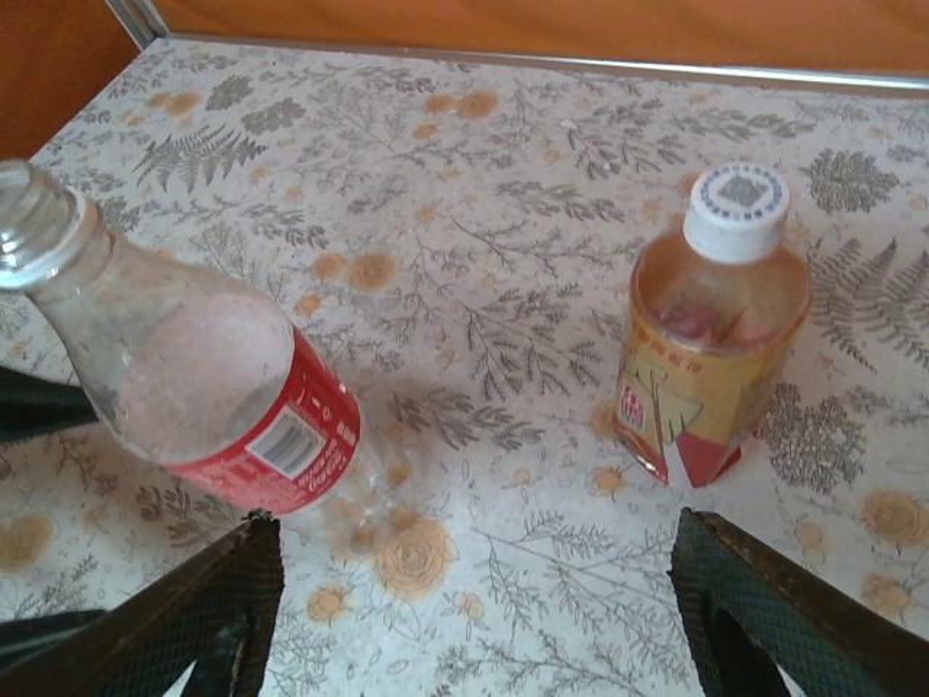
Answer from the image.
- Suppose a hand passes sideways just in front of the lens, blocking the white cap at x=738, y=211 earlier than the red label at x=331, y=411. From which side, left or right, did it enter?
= right
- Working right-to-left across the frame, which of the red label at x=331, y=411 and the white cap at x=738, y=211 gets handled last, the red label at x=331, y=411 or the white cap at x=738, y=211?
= the red label
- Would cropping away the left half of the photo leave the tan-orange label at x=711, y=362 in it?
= yes
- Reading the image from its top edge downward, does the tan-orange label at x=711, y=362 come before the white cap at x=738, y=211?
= no
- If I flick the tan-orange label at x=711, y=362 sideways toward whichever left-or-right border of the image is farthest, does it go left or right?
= left
